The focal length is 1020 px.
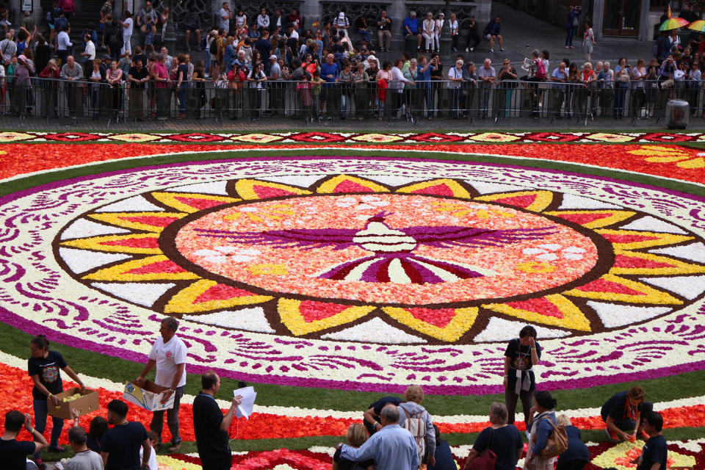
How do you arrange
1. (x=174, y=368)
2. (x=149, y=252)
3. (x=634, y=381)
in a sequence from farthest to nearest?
(x=149, y=252) → (x=634, y=381) → (x=174, y=368)

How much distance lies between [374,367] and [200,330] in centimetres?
249

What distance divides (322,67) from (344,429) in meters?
19.6

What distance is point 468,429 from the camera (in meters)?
10.7

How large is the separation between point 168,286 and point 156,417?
5.24 metres

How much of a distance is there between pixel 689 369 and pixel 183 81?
18.6m

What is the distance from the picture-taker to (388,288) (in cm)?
1513

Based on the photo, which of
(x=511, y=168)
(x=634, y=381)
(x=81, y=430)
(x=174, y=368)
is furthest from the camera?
(x=511, y=168)

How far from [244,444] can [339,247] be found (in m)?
7.33

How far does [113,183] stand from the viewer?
21.3m

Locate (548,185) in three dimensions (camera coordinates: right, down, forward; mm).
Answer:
(4243, -1075, 22047)

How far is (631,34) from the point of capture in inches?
1859

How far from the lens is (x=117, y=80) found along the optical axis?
88.9ft

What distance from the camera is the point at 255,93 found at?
28828mm

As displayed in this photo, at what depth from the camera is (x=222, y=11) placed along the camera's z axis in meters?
36.2

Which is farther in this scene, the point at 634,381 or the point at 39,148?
the point at 39,148

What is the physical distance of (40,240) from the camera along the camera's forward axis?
1716 centimetres

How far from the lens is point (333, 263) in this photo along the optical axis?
1625cm

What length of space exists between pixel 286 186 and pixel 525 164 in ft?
21.4

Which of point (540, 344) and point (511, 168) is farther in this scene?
point (511, 168)

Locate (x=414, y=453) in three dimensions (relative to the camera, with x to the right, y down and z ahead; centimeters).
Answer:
(51, 180, 840)

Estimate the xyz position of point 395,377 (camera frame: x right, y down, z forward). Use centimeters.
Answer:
(51, 169, 1209)

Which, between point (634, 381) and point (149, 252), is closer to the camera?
point (634, 381)
